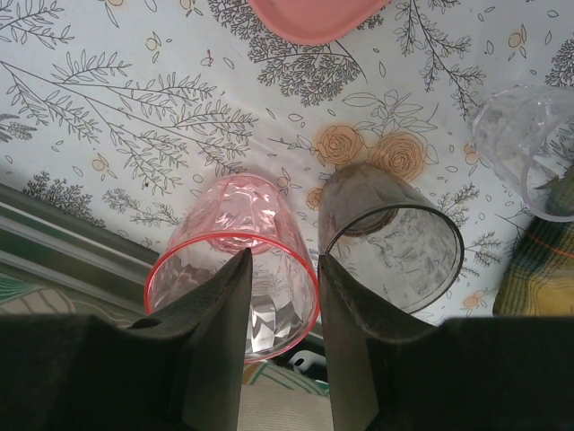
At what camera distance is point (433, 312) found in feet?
1.008

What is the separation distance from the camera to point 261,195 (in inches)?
8.49

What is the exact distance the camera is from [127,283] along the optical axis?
271mm

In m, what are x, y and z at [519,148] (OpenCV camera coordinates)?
(0.111, -0.032, 0.168)

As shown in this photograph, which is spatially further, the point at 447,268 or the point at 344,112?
the point at 344,112

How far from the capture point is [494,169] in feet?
0.656

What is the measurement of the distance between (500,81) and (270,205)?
0.158 metres

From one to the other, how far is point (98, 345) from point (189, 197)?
209 mm

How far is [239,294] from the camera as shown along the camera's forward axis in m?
0.109

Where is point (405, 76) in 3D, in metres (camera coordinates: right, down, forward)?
(0.069, -0.081, 0.207)

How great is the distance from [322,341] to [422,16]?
0.255 metres

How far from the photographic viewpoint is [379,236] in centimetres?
25.4

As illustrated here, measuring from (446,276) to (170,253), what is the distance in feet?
0.453

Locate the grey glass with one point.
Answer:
(395, 238)

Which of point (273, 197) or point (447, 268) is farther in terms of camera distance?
point (273, 197)

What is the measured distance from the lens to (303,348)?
1.012 ft

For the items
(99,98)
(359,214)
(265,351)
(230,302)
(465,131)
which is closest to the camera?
(230,302)

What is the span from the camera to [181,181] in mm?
232
